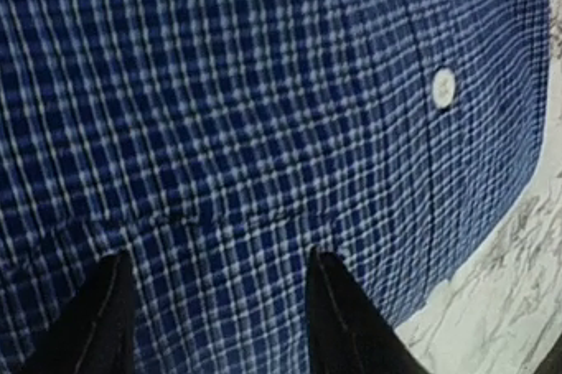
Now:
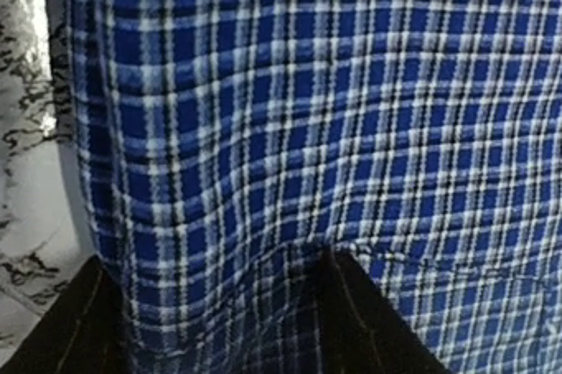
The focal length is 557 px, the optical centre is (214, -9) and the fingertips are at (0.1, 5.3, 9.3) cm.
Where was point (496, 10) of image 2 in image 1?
[215, 2]
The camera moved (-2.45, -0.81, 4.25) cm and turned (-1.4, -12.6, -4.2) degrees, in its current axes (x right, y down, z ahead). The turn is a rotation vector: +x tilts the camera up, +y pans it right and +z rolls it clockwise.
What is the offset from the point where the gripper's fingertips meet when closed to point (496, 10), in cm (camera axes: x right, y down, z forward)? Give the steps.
In image 1: (215, 2)
Lens distortion: too large to triangulate
Depth by eye ≈ 10.1 cm
Right of the camera ≈ 5.6 cm
Down from the camera ≈ 0.4 cm
Offset = (right, down, depth) - fingertips = (5.6, 0.4, 10.1) - (0.1, 5.3, 9.3) = (5.5, -4.9, 0.8) cm
Would closing now pinch that exact spot? no
